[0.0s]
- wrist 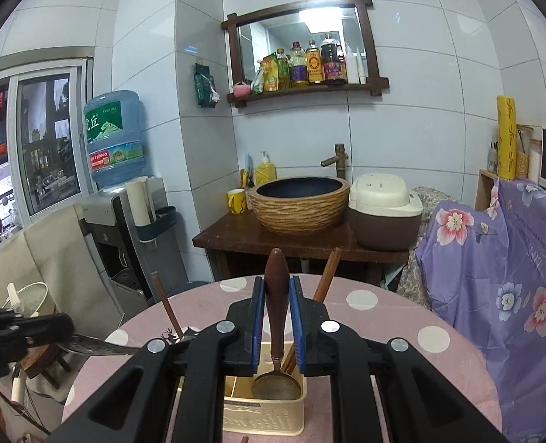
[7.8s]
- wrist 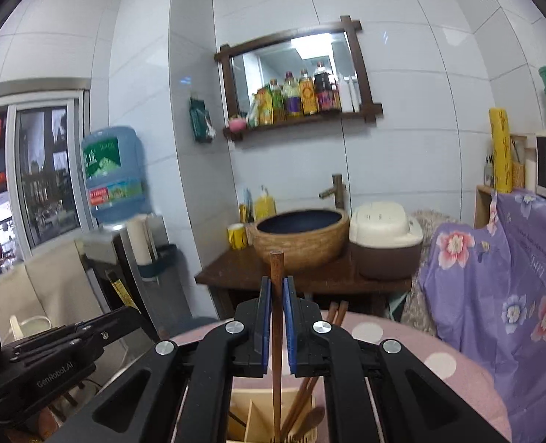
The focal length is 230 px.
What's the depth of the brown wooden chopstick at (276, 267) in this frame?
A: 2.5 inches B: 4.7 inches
B

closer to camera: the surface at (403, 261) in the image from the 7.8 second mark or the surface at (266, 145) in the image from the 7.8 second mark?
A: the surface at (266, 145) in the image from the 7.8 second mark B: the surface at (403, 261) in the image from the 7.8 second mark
B

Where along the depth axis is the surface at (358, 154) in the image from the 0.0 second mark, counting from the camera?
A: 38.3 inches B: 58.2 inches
A

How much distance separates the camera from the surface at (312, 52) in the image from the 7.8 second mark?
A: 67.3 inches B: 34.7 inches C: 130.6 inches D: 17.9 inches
B

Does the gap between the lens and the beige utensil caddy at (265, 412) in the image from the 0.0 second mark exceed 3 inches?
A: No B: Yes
B

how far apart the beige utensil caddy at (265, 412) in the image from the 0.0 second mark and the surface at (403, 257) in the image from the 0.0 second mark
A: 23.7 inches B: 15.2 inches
A

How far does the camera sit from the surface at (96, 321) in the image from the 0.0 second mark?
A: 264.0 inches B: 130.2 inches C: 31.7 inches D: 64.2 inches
C

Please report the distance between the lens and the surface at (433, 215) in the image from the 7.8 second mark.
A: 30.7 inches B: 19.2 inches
A

